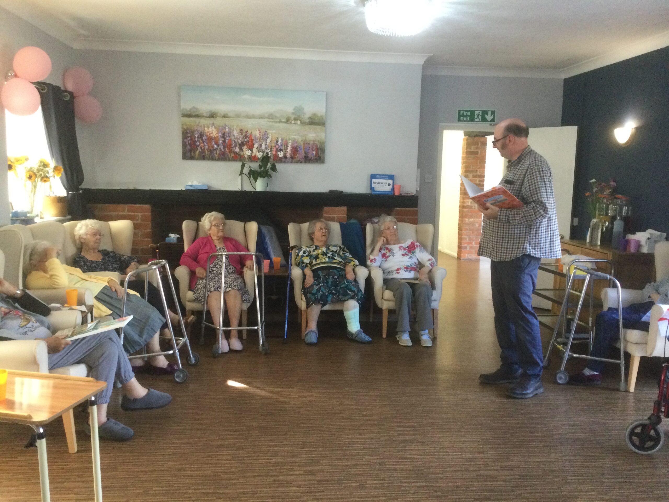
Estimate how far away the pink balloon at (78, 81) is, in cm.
505.5
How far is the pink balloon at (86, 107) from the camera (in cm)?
518.4
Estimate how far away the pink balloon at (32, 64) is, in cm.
405.9
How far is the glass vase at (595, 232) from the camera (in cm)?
509.4
